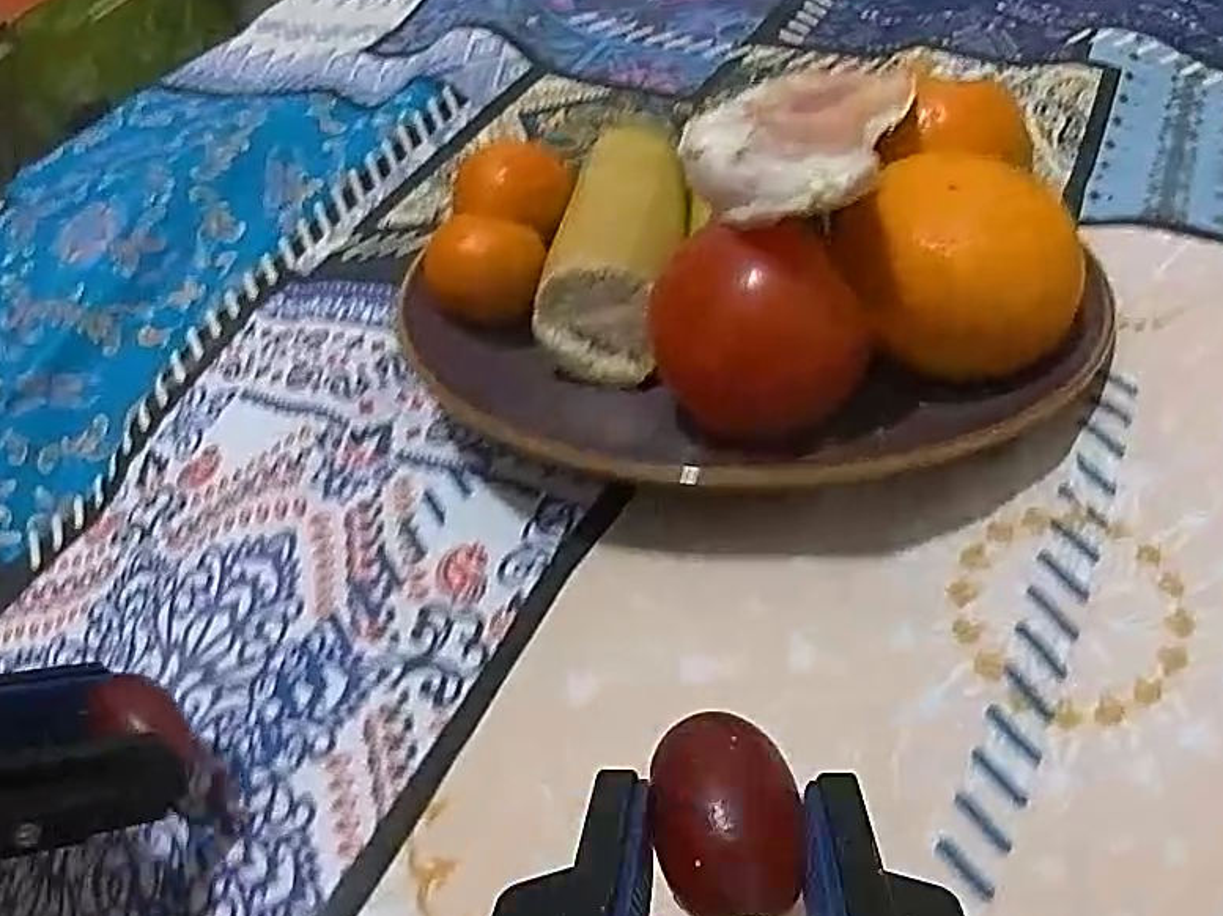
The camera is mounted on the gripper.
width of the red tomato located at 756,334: 4.3 cm
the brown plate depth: 23.0 cm
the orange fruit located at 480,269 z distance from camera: 23.9 cm
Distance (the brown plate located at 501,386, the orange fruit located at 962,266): 11.2 cm
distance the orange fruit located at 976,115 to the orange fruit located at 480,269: 14.2 cm
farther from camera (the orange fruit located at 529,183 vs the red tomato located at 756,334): the orange fruit
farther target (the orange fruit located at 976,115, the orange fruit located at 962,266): the orange fruit located at 976,115
